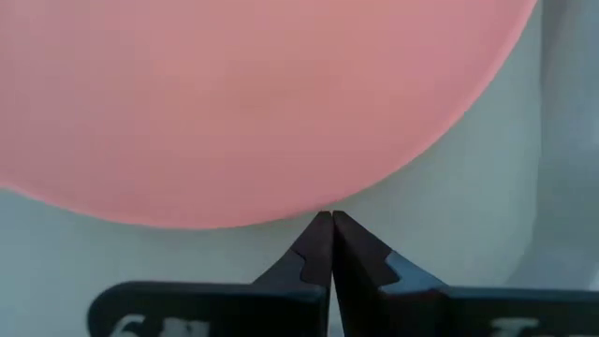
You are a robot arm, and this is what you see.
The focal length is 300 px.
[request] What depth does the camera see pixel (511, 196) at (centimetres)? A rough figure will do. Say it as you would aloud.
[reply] Fourteen centimetres.
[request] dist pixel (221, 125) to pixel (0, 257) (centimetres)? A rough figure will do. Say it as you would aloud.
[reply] Ten centimetres.
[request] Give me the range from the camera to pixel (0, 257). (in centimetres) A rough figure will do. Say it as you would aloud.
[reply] Eleven centimetres.
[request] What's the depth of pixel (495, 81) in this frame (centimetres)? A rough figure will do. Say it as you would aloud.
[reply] Thirteen centimetres.
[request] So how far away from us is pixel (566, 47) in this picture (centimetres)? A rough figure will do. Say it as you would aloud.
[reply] Thirteen centimetres.
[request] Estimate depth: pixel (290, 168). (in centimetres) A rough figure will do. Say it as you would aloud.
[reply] Twelve centimetres.
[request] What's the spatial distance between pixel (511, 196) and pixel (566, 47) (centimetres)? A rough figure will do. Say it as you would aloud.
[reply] Seven centimetres.
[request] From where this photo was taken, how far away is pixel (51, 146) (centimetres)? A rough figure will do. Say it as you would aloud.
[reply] Eleven centimetres.
